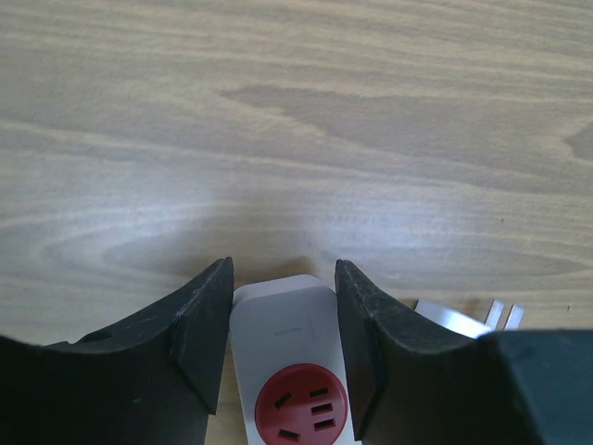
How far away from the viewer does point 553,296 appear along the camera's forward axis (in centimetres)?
19.8

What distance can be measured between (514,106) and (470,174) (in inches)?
1.87

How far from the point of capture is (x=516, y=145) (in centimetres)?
19.5

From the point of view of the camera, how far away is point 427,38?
0.611 ft

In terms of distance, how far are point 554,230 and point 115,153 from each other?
22.8 centimetres

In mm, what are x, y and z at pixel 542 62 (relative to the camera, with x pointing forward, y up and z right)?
(199, 92, 135)

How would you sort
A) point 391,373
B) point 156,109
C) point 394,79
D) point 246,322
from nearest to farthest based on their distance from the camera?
1. point 391,373
2. point 246,322
3. point 156,109
4. point 394,79

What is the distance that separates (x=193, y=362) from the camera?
9.2cm

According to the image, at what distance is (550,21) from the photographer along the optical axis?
201 millimetres

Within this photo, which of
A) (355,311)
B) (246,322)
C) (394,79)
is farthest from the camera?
(394,79)

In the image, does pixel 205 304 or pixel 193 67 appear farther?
pixel 193 67

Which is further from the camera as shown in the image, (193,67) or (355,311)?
(193,67)

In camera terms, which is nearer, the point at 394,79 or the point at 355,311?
the point at 355,311

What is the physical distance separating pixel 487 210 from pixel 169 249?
0.162 metres

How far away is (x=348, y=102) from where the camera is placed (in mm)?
177

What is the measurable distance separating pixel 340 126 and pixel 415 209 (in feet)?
0.184

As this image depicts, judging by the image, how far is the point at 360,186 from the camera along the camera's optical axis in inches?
7.00

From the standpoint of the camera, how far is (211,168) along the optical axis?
0.539ft

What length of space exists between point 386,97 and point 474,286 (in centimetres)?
10.7

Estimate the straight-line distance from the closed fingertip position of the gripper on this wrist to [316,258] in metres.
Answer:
0.027

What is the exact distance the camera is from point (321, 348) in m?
0.138

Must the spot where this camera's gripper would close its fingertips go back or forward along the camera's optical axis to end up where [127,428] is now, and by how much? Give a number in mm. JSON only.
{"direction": "back", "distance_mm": 86}

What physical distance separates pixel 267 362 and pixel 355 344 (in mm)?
49

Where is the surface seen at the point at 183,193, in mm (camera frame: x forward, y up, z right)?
(162, 15, -51)

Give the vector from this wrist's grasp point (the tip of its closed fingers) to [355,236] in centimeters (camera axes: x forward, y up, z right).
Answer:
(2.7, 1.2, 3.3)

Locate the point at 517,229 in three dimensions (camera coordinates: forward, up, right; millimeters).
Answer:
(195, -1, 118)

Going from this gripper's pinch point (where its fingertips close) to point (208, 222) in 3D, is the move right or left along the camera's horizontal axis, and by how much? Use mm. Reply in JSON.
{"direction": "left", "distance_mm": 35}
